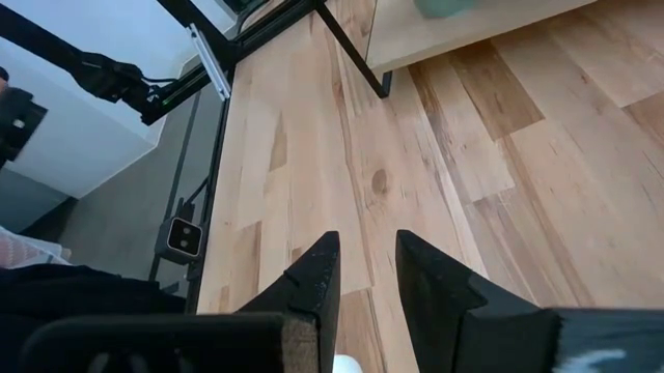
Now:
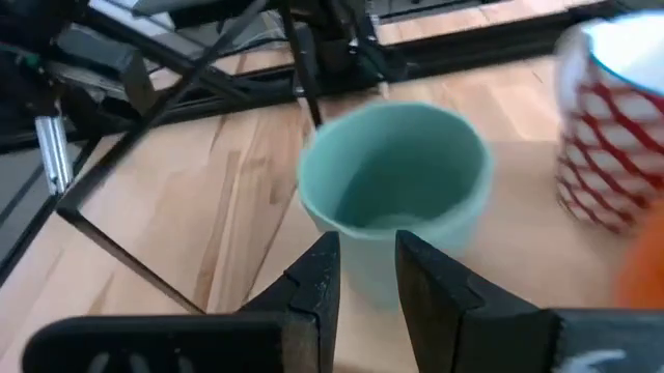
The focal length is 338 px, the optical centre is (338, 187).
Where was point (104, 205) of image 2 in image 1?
[257, 89]
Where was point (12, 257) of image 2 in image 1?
[220, 132]
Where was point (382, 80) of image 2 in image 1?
out of view
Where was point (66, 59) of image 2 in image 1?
moved
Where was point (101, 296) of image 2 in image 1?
[279, 121]
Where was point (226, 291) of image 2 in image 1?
[352, 84]
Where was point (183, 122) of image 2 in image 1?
[284, 30]
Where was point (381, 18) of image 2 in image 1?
out of view
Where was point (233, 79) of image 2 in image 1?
out of view
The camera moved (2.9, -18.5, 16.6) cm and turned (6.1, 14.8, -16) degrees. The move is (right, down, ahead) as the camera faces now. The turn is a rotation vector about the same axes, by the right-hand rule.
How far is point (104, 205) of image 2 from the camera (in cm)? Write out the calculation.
Same point in image 1: (257, 89)
Lens distortion: small
With the camera's turn undone = (257, 89) rotated by (-6.1, -14.8, 16) degrees = (190, 88)
Parallax in y = 88 - 205 = -117 px
Pixels from centre = 88 - 187 = -99 px
Depth = (focal length * move down - pixels from centre * move ahead) / parallax = (338 * (-18.5) - (-99) * 16.6) / (-117) = (-6253 - (-1643.4)) / (-117) = -4609.6 / (-117) = 39.4 cm
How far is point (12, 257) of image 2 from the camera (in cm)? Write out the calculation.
Same point in image 1: (220, 132)
Lens distortion: small
With the camera's turn undone = (220, 132) rotated by (-6.1, -14.8, 16) degrees = (132, 117)
Parallax in y = 117 - 257 = -140 px
Pixels from centre = 117 - 187 = -70 px
Depth = (focal length * move down - pixels from centre * move ahead) / parallax = (338 * (-18.5) - (-70) * 16.6) / (-140) = (-6253 - (-1162)) / (-140) = -5091 / (-140) = 36.4 cm
